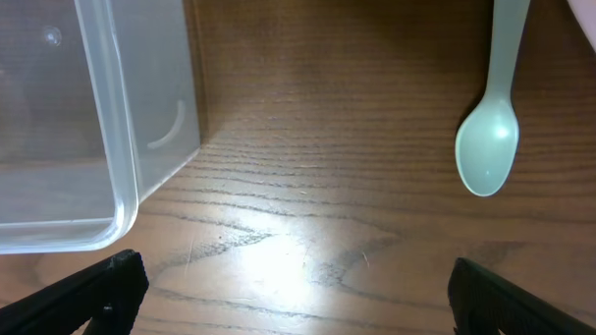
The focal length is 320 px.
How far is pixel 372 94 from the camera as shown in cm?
18.6

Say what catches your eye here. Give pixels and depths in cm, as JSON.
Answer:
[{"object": "pale green spoon", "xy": [491, 136], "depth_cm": 17.9}]

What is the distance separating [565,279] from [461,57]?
0.159 meters

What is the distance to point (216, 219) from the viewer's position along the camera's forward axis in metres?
0.215

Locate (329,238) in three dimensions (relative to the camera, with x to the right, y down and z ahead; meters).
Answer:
(0.021, 0.047, 0.213)

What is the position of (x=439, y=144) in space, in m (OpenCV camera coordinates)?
(0.084, -0.014, 0.191)

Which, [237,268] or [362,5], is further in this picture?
[237,268]

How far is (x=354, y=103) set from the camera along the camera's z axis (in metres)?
0.188

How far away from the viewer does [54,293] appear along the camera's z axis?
0.065 metres

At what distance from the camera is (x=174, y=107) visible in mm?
194

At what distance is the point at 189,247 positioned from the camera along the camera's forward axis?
0.731 feet

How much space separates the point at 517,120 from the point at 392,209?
0.289 feet

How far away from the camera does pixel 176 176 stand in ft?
0.686

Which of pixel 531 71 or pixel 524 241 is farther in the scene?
pixel 524 241

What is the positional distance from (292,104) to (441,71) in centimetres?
8.7

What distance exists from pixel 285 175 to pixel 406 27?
110mm

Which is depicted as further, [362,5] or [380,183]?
[380,183]

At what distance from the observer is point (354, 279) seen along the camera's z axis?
22.0 centimetres
